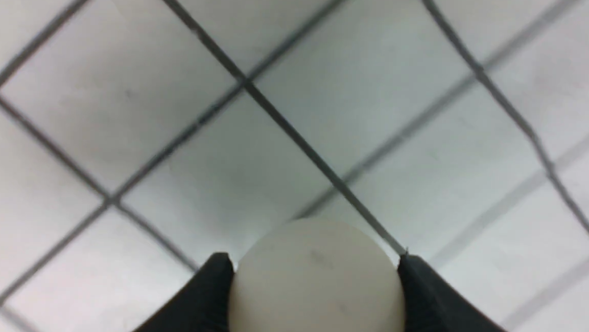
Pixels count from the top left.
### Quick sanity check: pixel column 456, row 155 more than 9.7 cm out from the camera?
Yep

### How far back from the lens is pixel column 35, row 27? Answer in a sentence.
The camera is 10.8 cm from pixel column 35, row 27.

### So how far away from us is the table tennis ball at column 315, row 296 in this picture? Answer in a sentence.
The table tennis ball at column 315, row 296 sits about 9.1 cm away.

